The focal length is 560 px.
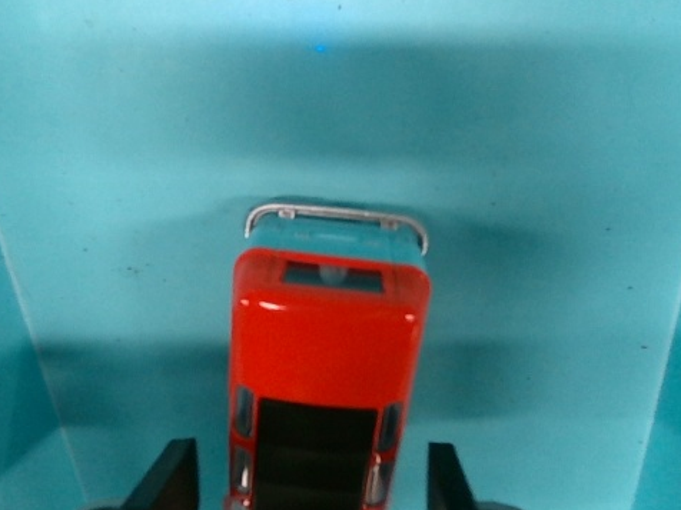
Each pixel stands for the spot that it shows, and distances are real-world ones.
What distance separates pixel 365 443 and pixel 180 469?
0.162 feet

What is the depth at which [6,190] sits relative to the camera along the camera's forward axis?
161 mm

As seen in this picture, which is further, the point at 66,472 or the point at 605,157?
the point at 66,472

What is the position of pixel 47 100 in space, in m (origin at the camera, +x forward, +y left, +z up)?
(0.152, 0.079, 0.042)

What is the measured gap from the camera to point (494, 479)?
8.13 inches

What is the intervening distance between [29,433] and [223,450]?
2.51 inches

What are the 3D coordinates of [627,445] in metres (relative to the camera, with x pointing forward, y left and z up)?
(0.200, -0.107, -0.071)

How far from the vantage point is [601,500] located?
0.212 metres

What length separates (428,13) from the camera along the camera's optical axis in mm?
144

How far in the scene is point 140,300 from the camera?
175 mm

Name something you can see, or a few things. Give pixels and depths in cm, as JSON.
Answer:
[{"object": "bus", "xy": [319, 407], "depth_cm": 12.9}]

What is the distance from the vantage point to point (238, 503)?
14.2 cm

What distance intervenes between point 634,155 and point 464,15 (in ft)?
0.212

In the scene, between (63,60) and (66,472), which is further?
(66,472)

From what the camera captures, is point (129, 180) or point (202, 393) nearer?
point (129, 180)

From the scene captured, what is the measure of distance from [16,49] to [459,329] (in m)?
0.150

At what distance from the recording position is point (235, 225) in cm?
16.6

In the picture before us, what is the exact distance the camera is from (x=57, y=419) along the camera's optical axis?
19.3cm
